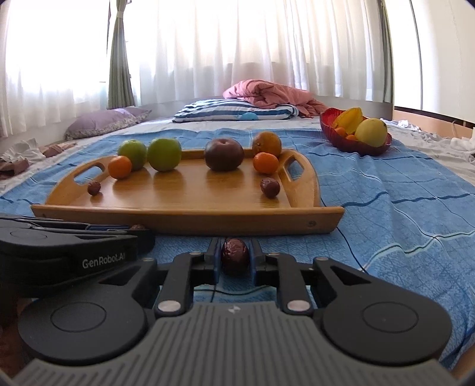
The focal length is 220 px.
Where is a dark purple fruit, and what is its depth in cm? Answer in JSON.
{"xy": [234, 252], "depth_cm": 12.5}
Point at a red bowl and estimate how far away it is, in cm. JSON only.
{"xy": [329, 115], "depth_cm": 57.9}
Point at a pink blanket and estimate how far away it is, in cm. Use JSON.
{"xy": [264, 94], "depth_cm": 113.5}
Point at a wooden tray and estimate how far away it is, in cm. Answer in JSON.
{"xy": [190, 199], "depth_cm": 26.2}
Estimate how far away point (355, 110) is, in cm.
52.0
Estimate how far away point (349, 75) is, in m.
1.454
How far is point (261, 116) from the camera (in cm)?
111.9
